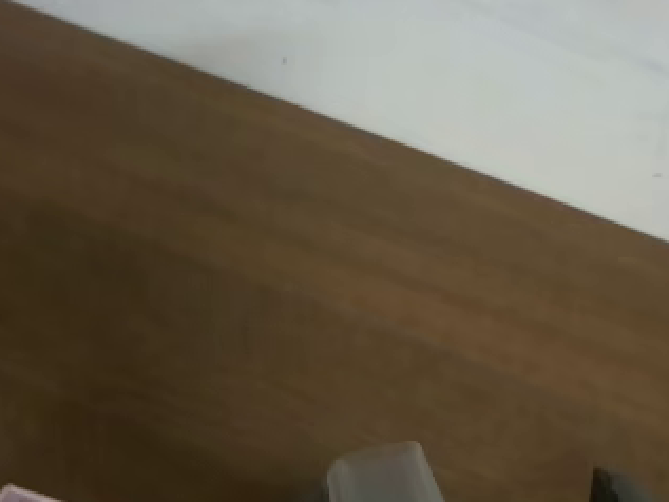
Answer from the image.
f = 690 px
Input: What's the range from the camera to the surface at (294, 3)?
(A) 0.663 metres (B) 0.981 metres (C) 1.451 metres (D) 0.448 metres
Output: D
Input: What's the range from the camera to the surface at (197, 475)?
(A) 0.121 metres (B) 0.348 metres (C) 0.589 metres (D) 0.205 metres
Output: B
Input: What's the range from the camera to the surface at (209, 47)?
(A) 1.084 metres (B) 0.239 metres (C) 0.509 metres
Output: C
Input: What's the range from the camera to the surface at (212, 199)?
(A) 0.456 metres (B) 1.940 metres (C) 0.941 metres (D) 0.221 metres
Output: A
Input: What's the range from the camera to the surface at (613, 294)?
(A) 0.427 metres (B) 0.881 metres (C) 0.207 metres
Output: A
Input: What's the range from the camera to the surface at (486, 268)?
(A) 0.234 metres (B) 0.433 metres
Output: B
